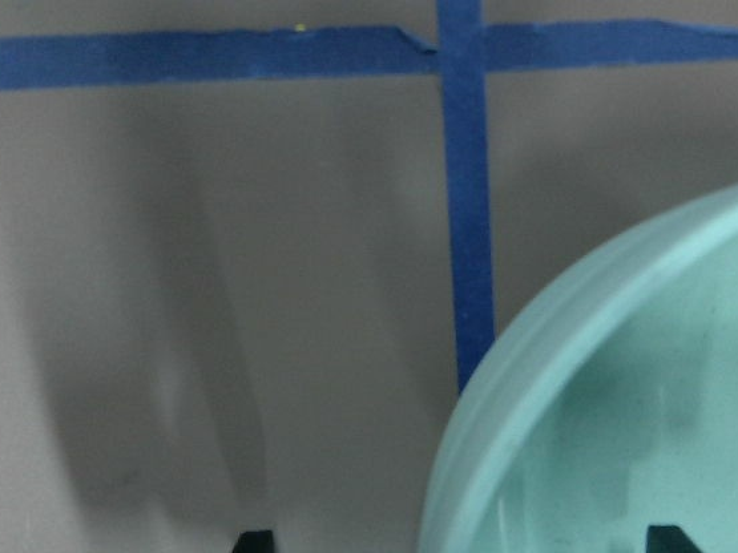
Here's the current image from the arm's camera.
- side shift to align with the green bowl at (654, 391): 4.7 cm right
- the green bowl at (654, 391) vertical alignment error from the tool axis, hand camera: 4.1 cm up
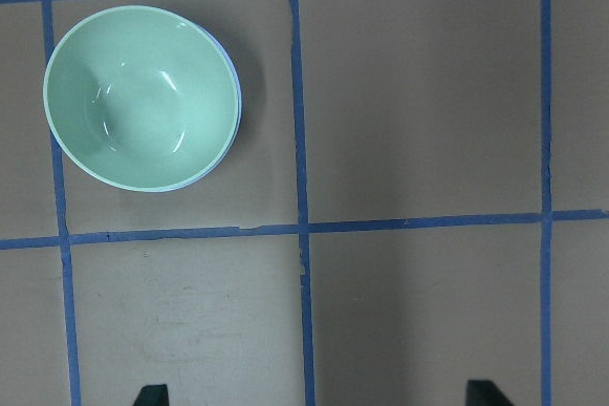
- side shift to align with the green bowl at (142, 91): 14.4 cm left
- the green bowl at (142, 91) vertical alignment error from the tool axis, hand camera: 14.4 cm up
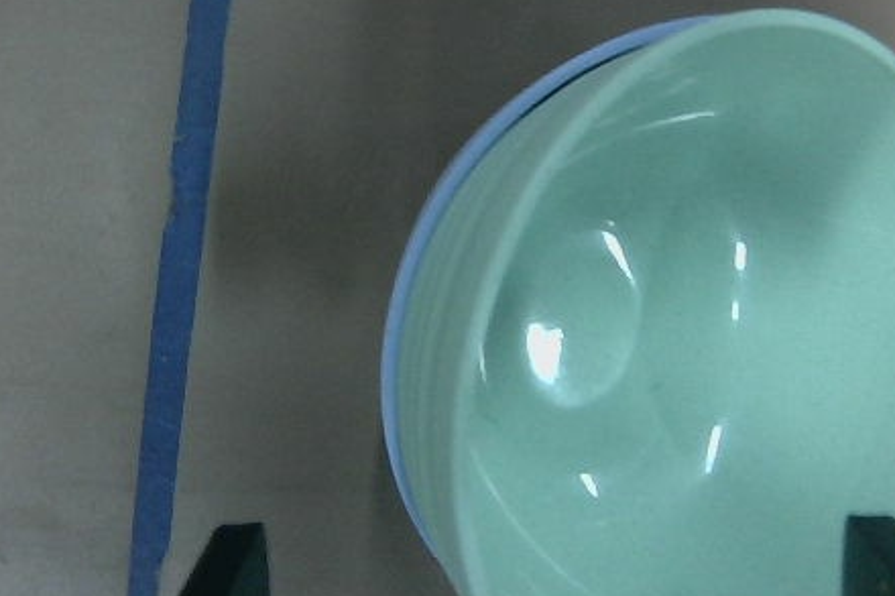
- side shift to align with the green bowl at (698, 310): 5.1 cm right
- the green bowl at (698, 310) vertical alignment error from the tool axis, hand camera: 1.4 cm up
